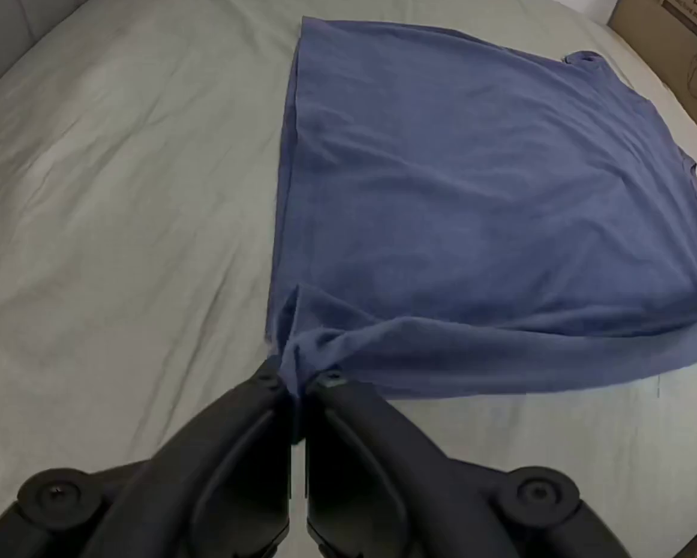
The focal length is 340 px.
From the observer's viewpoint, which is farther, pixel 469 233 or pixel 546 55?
pixel 546 55

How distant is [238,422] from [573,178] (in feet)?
1.139

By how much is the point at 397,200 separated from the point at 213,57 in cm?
25.8

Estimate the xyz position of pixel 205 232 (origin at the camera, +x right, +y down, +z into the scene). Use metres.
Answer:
(-0.092, -0.028, 0.205)

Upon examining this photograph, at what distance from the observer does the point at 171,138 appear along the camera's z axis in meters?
0.234

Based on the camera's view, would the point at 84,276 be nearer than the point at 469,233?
Yes

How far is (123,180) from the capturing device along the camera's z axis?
0.211m

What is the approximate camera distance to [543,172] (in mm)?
281

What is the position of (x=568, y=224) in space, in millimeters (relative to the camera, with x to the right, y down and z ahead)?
(185, -37, 249)

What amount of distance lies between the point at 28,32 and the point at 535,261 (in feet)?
2.420

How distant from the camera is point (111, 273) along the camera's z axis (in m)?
0.182

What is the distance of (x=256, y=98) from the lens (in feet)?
0.876

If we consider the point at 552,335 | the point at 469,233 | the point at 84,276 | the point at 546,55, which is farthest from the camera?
the point at 546,55

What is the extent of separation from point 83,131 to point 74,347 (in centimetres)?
20.6

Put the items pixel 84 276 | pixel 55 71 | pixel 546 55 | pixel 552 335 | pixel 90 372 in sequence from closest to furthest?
pixel 90 372 → pixel 84 276 → pixel 552 335 → pixel 55 71 → pixel 546 55

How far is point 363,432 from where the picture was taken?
0.075 m

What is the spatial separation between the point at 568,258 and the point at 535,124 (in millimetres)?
173

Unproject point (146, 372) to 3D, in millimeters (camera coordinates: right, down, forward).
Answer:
(-108, 56, 164)

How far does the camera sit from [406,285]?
206mm

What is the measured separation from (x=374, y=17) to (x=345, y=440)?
498 mm

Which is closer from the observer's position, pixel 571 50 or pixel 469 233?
pixel 469 233

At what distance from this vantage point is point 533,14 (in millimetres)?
536

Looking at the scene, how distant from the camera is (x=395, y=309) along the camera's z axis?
199mm
